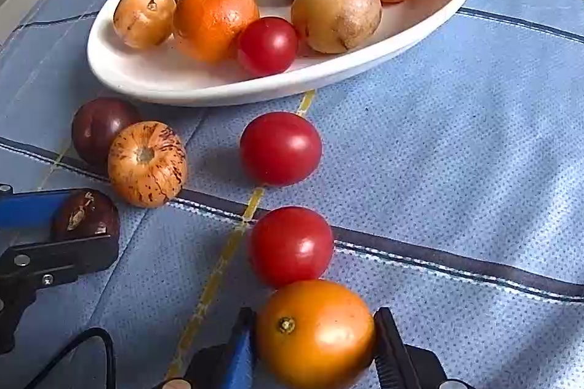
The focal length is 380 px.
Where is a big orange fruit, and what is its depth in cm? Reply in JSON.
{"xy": [312, 326], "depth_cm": 9.9}
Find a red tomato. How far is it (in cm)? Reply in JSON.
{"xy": [292, 243], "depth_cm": 12.4}
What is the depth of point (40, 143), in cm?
22.5
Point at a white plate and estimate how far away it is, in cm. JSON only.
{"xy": [159, 74], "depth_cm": 20.3}
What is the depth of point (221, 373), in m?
0.08
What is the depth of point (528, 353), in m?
0.12
